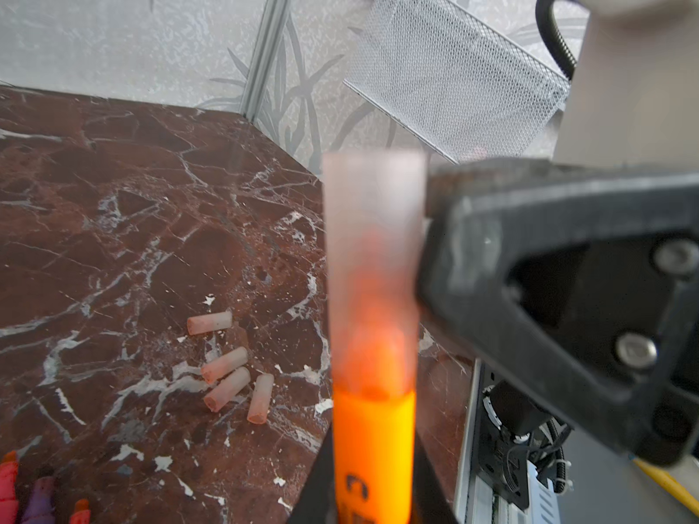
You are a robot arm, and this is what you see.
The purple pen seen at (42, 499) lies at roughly 17.4 cm from the camera.
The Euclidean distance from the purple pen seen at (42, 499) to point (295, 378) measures 17.0 cm.
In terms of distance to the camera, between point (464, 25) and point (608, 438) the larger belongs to point (464, 25).
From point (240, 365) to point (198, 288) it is 9.9 cm.
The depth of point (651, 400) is 6.2 cm.
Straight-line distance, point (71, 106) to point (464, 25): 61.3 cm.
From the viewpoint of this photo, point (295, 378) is 30.2 cm away.
